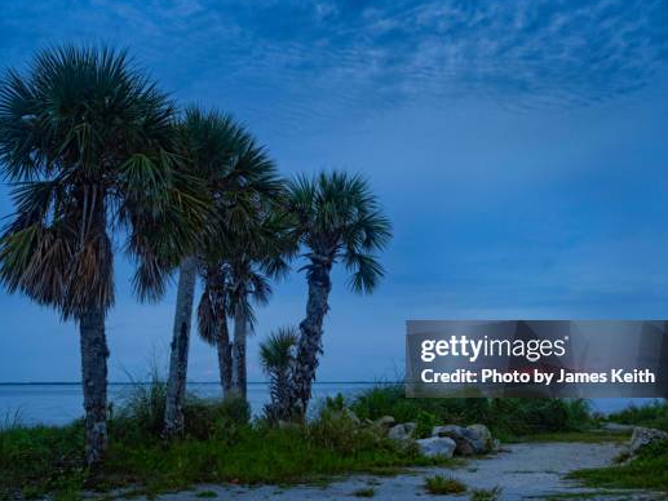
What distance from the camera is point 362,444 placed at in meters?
14.1

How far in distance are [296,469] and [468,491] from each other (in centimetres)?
323

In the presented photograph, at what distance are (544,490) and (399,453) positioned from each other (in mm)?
3993

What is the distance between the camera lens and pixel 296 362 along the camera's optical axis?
17978 mm

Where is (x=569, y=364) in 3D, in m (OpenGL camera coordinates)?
(7.91, -3.85, -23.63)

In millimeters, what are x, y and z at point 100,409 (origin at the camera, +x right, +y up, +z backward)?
(-4228, -2886, -12691)

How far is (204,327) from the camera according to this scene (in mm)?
23033

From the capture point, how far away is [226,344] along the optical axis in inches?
838

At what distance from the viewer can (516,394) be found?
22.7m

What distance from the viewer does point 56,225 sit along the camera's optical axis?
12895 millimetres

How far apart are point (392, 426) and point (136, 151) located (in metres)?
9.84

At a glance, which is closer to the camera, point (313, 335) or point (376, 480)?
point (376, 480)

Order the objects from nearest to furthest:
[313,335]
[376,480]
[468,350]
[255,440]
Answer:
1. [376,480]
2. [255,440]
3. [313,335]
4. [468,350]

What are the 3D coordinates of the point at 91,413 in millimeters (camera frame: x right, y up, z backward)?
(-4362, -2936, -12605)

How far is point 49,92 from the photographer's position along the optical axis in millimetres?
12999

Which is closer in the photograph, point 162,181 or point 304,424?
point 162,181

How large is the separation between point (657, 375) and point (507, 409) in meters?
5.30

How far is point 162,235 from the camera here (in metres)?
13.2

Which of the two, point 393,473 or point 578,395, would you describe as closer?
point 393,473

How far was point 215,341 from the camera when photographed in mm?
22746

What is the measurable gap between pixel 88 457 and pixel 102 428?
554mm

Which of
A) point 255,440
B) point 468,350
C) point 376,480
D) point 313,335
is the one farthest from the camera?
point 468,350

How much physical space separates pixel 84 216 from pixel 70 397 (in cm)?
7242
